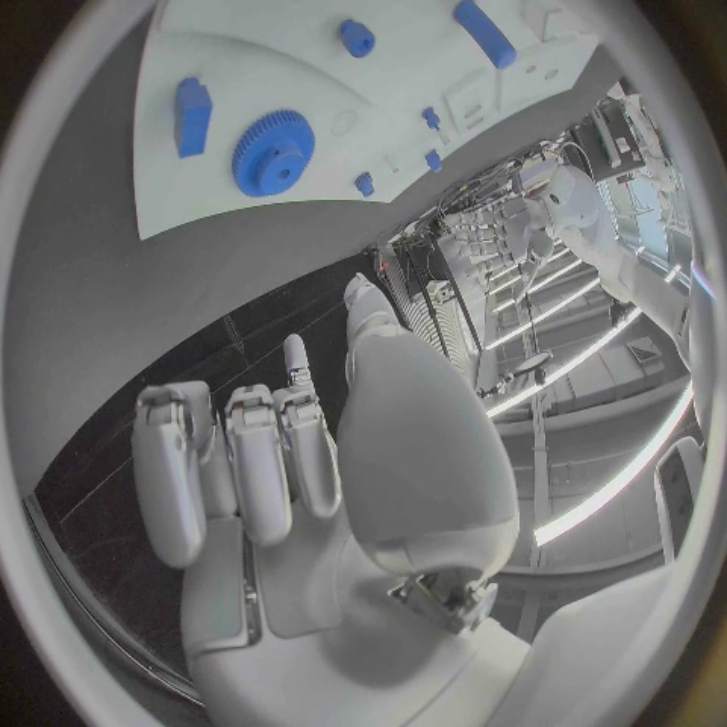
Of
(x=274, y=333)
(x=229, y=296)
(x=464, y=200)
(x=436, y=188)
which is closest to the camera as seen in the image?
(x=229, y=296)

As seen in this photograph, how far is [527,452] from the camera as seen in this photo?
2.391m

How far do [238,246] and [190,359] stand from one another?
0.566 m

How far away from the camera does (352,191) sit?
0.781 feet

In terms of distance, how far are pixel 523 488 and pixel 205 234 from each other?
359.3cm

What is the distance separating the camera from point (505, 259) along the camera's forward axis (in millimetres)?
293

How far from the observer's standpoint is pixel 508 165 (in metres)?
0.417

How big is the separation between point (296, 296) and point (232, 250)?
0.635 metres

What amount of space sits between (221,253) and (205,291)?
71 millimetres

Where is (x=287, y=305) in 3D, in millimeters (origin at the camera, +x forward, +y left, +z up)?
(786, 284, 189)

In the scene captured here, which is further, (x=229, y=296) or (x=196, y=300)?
(x=229, y=296)

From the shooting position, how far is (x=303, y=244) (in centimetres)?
32.2

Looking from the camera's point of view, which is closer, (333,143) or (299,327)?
(333,143)

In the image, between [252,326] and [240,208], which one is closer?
[240,208]

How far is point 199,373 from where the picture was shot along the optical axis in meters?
0.580

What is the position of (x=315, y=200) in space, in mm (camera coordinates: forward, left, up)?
(216, 50, 159)

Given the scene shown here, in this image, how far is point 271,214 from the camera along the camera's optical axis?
0.615 feet

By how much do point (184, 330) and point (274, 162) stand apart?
295mm

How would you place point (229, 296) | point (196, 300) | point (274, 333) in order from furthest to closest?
point (274, 333), point (229, 296), point (196, 300)

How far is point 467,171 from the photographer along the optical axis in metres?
0.391

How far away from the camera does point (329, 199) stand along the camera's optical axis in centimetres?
22.7

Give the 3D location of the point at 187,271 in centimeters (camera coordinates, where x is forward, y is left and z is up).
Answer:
(16.2, 17.8, 7.7)

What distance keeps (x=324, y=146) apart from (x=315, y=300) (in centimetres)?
75.0
